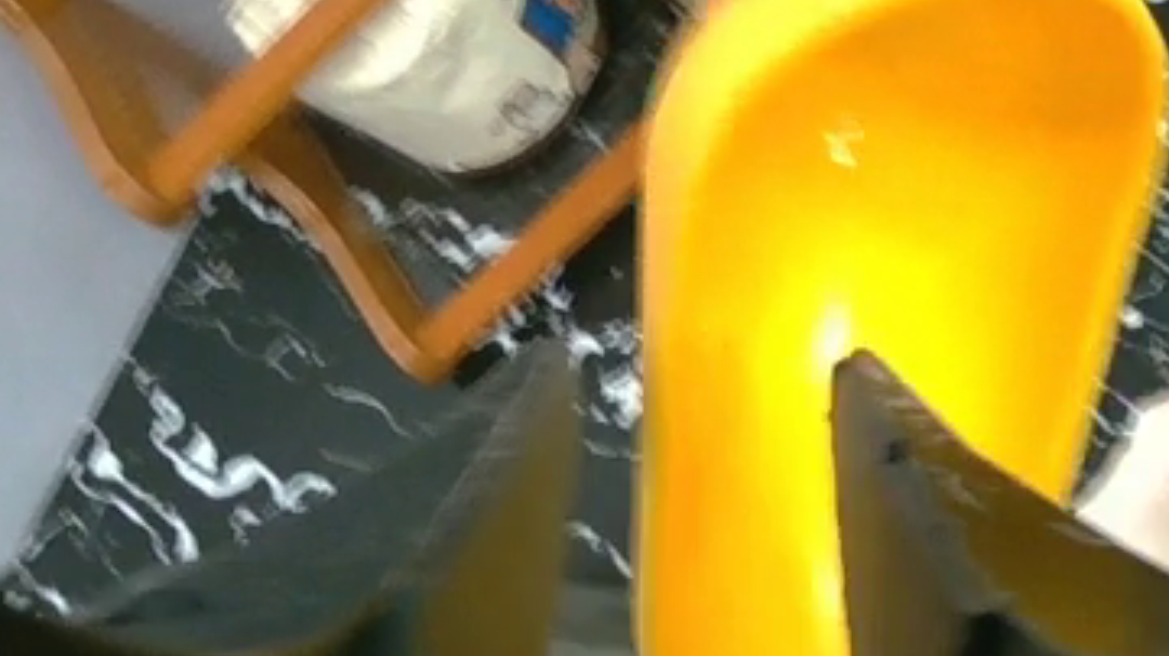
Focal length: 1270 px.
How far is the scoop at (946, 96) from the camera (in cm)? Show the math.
Physical size ~ 5.5 cm
Edge pixels: (671, 62), (1167, 125)
Size in pixels = sqrt((1167 - 671)**2 + (125 - 62)**2) = 500 px
Depth = focal length * physical size / size in pixels = 1270 * 5.5 / 500 = 14.0 cm
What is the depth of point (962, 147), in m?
0.15
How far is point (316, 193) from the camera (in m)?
0.57
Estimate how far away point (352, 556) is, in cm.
8.4
